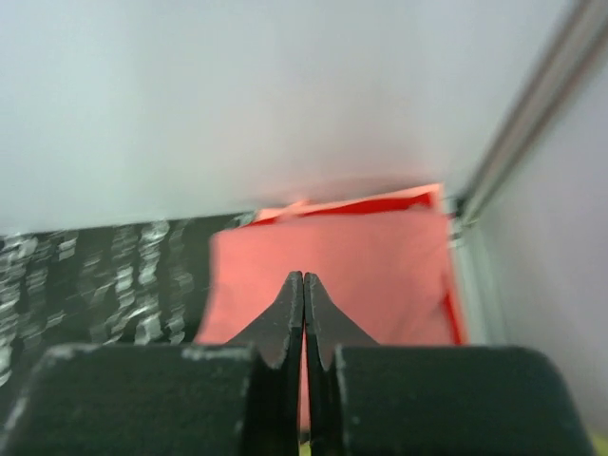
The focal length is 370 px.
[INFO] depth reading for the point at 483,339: 18.2in
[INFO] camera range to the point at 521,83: 12.0in
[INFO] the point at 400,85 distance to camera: 11.9in
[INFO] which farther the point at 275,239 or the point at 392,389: the point at 275,239
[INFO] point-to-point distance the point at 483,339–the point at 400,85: 13.1in
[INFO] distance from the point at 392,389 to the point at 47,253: 25.0in
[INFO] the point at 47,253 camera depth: 21.1in
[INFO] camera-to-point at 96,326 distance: 19.1in
